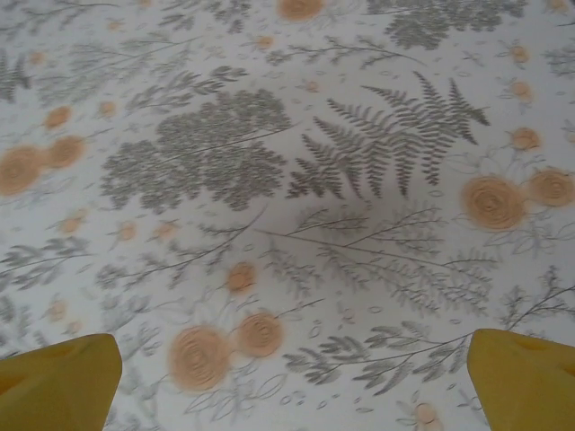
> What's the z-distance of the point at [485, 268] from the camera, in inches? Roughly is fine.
9 in.
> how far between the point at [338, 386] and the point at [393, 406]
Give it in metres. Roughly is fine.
Somewhere around 0.03 m.
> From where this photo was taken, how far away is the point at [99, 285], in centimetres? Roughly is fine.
Close to 24 cm.
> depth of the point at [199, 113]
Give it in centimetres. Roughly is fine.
Maybe 29 cm.
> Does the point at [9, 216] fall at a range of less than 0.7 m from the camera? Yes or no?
yes
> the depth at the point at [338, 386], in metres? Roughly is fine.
0.20 m or so.
